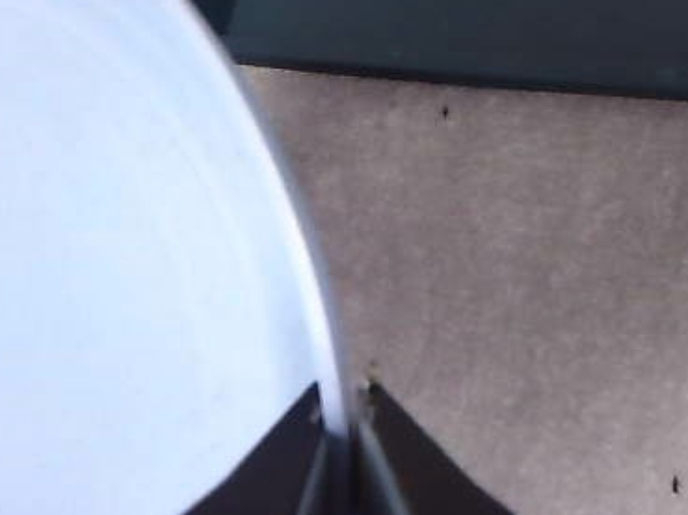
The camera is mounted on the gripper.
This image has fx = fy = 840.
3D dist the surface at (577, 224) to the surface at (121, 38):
21.9 cm.
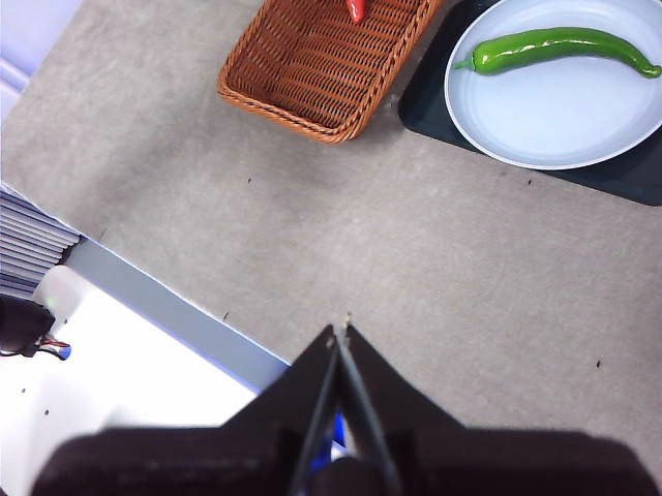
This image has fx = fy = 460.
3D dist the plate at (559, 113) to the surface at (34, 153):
70.7 cm.
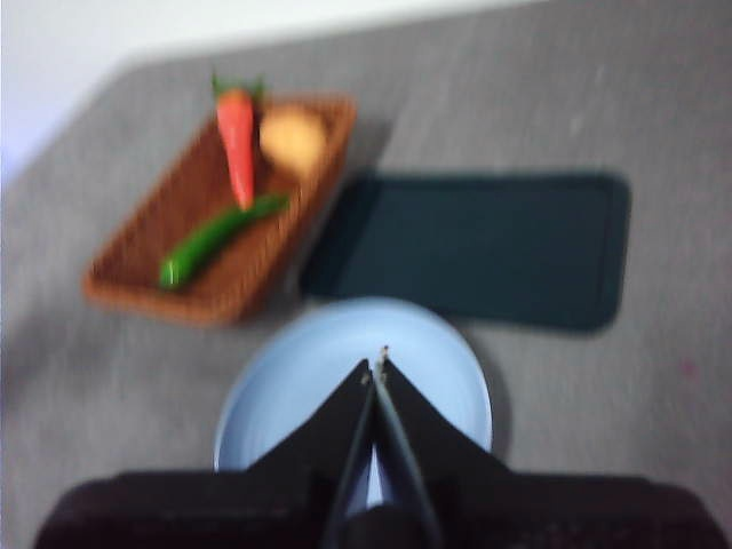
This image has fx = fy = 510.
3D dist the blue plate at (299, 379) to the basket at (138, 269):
21.9 cm.
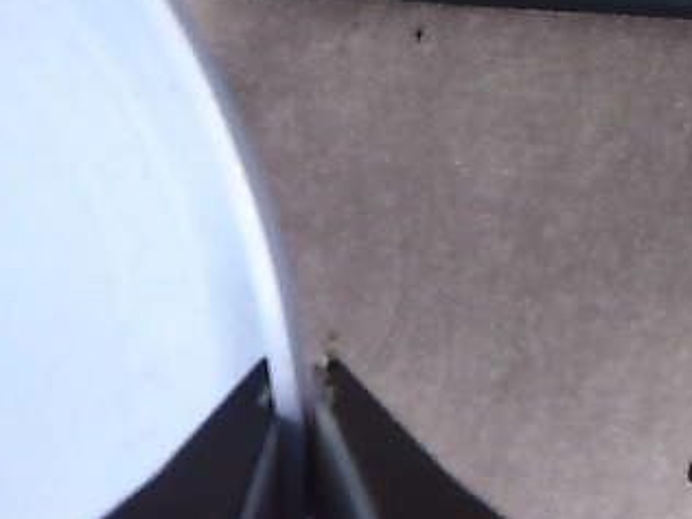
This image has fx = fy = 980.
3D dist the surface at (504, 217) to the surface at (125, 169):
19.7 cm.
